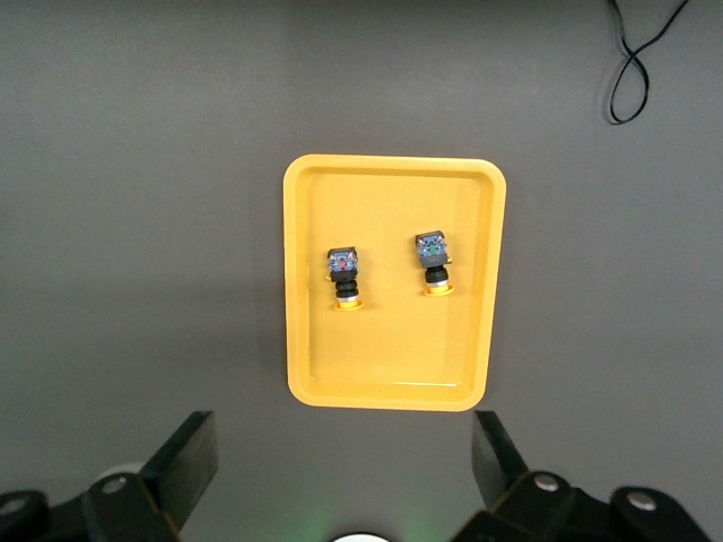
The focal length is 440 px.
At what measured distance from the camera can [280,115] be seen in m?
0.531

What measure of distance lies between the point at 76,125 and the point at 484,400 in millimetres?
651

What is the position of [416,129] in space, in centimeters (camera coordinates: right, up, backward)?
(6.3, 17.4, -52.9)

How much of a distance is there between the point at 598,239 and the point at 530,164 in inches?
5.24

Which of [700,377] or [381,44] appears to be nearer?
[381,44]

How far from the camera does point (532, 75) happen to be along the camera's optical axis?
50.9 cm

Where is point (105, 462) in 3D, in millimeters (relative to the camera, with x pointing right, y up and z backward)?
(-404, -296, -674)

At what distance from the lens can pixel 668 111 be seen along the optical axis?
20.18 inches

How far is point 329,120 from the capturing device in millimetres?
531

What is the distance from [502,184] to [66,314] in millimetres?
614

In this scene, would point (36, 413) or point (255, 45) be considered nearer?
point (255, 45)

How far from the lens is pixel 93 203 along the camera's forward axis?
56.9 centimetres

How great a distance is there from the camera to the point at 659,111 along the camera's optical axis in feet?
1.683

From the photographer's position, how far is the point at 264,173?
55.1 cm

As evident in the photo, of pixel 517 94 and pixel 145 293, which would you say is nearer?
pixel 517 94

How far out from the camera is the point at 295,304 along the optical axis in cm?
57.2

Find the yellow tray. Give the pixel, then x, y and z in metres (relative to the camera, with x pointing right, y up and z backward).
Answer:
[391,192], at (0.034, 0.101, -0.549)

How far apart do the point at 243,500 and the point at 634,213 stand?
69.8 centimetres
